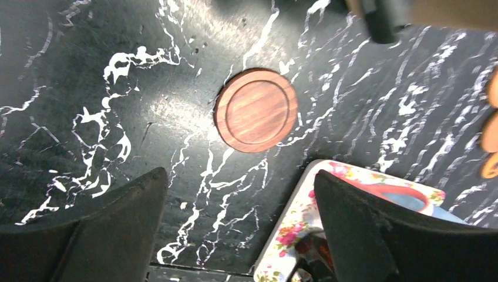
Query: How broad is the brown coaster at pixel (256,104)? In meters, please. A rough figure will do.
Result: ~0.09 meters
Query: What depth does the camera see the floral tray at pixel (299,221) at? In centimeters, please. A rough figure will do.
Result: ~36 centimeters
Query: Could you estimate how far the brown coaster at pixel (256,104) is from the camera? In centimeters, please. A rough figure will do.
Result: ~26 centimeters
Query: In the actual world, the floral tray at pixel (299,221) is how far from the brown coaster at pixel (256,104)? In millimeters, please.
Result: ~192 millimeters
